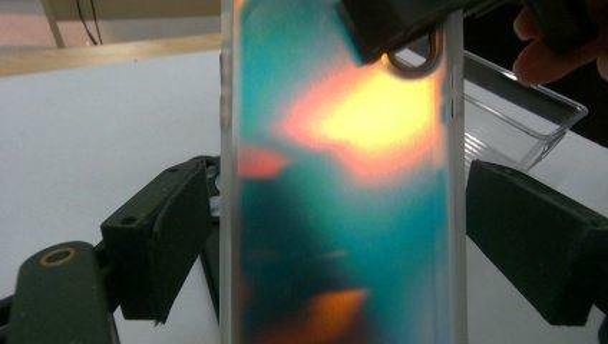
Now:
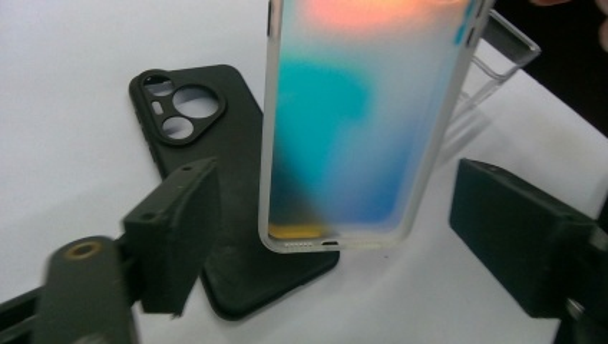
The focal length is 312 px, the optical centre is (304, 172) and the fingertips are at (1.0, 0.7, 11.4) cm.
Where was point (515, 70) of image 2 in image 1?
[564, 131]
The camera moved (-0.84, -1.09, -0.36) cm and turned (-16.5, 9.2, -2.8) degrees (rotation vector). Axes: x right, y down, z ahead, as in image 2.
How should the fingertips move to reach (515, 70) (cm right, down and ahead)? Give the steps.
In image 1: (564, 131)
Lens distortion: small
Without the rotation = (564, 131) rotated by (16.5, -9.2, 2.8) degrees = (507, 55)
Shift in y = 55 - 70 = -15 px
Pixels from centre = 55 - 172 = -117 px
Depth = (focal length · move down - pixels from centre · move ahead) / shift = (312 · (-1.09) - (-117) · (-0.36)) / (-15) = (-340.08 - 42.12) / (-15) = -382.2 / (-15) = 25.5 cm
Right of the camera ≈ 17.5 cm
Down from the camera ≈ -8.4 cm
Offset = (right, down, depth) - fingertips = (17.5, -8.4, 25.5) - (1.0, 0.7, 11.4) = (16.5, -9.1, 14.1) cm
Between the fingers? no
